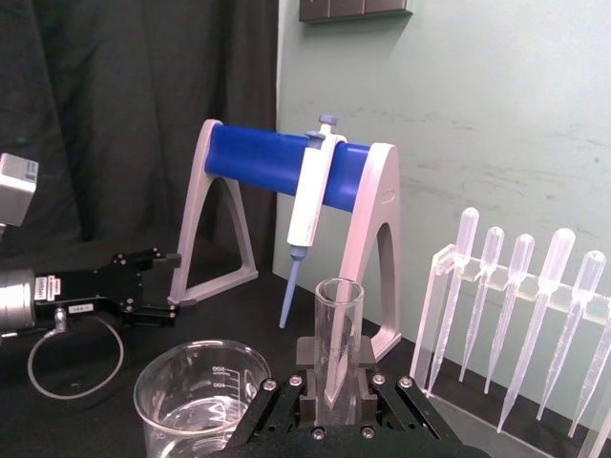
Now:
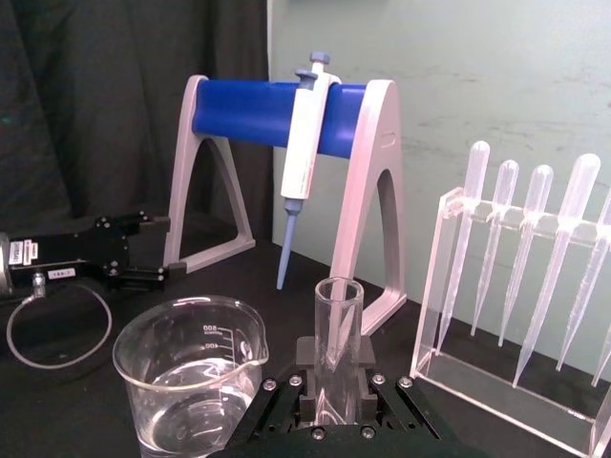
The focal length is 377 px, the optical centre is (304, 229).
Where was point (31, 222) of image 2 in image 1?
[44, 244]
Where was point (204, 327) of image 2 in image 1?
[213, 368]
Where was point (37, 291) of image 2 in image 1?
[59, 326]
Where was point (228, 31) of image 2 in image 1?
[240, 68]
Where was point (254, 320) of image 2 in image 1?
[260, 363]
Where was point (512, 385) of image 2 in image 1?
[496, 429]
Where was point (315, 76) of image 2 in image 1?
[323, 137]
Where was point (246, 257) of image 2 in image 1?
[250, 288]
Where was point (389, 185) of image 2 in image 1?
[388, 236]
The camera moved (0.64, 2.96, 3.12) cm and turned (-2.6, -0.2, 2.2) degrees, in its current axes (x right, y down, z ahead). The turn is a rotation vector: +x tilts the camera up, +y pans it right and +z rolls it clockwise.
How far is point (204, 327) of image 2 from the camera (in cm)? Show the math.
Same point in image 1: (213, 368)
Lens distortion: small
Corrected for the turn = (213, 368) rotated by (2.6, 0.2, -2.2) degrees = (221, 352)
Disparity in y = 352 - 327 = 25 px
Pixels from centre = 352 - 229 = 123 px
Depth = (focal length × move down - pixels from centre × move ahead) / disparity = (377 × 2.96 - 123 × 3.12) / 25 = (1115.92 - 383.76) / 25 = 732.16 / 25 = 29.3 cm
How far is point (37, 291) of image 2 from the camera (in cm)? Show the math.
Same point in image 1: (59, 326)
Lens distortion: small
Corrected for the turn = (59, 326) rotated by (2.6, 0.2, -2.2) degrees = (67, 317)
Disparity in x = 67 - 37 = 30 px
Pixels from centre = 67 - 304 = -237 px
Depth = (focal length × move right - pixels from centre × move ahead) / disparity = (377 × 0.64 - (-237) × 3.12) / 30 = (241.28 - (-739.44)) / 30 = 980.72 / 30 = 32.7 cm
